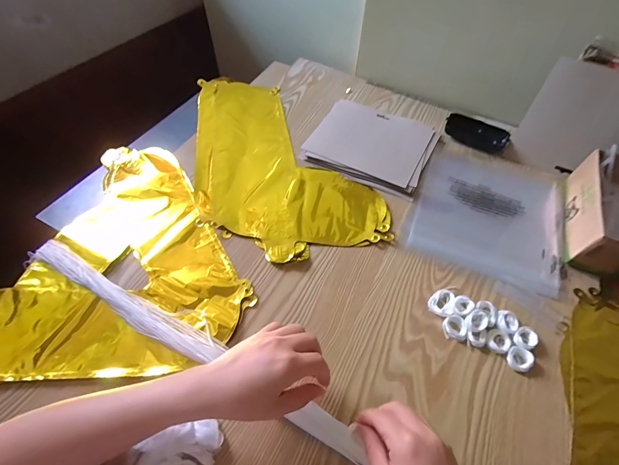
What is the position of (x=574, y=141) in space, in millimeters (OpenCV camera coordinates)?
(448, -153, 540)

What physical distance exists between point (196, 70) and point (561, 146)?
1.08 metres

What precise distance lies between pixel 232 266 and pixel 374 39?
21.67 inches

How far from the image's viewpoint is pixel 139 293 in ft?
1.33

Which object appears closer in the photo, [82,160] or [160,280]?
[160,280]

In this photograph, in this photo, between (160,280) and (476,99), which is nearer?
(160,280)

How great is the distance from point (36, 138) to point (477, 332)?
106.9 cm

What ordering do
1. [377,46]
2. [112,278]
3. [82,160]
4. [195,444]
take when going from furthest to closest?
1. [82,160]
2. [377,46]
3. [112,278]
4. [195,444]

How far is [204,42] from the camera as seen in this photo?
1.08m

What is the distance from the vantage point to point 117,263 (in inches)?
17.20

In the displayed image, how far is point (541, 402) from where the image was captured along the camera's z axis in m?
0.35

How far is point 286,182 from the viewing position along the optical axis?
0.53 m

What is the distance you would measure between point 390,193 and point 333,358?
277 mm

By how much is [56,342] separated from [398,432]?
0.39 metres

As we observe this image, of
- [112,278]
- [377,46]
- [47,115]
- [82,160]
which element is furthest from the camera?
[82,160]

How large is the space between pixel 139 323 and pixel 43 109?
0.76 metres

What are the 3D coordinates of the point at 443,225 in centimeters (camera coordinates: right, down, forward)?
(20.5, -1.1, 49.0)

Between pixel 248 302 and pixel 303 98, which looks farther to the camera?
pixel 303 98

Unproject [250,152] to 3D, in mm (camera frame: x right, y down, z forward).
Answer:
(-106, -143, 570)

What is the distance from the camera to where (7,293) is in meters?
0.40

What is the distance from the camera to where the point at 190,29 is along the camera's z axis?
101.9cm

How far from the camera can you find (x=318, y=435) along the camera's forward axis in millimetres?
326

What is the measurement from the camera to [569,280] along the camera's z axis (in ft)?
1.44
